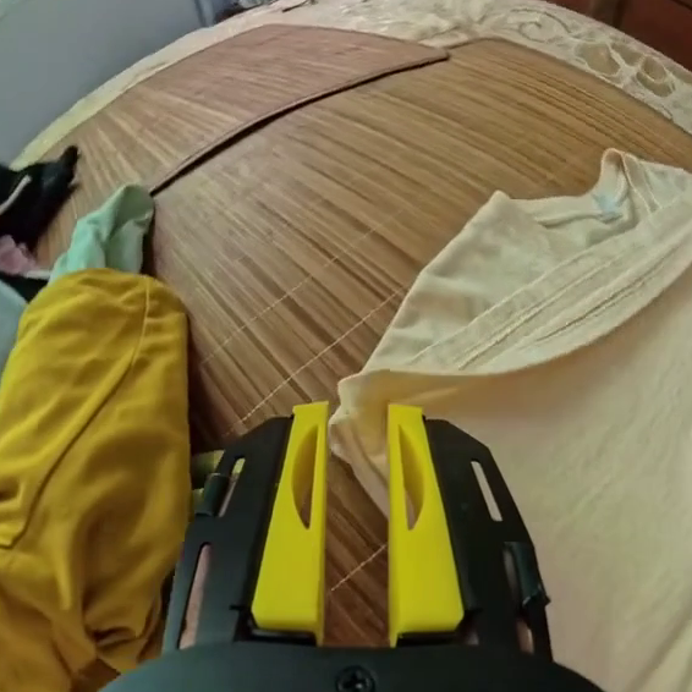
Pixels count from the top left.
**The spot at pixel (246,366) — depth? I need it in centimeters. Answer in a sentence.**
The depth is 27.9 cm.

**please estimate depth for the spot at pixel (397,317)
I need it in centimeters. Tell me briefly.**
Maybe 27.0 cm.

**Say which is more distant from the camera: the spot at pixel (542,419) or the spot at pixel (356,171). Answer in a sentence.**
It would be the spot at pixel (356,171).

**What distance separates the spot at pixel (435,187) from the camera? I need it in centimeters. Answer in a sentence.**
I'd estimate 35.0 cm.

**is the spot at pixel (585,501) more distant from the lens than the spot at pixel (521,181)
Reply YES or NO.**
NO

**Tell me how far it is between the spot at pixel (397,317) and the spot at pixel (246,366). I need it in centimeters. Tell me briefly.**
Close to 12.9 cm.

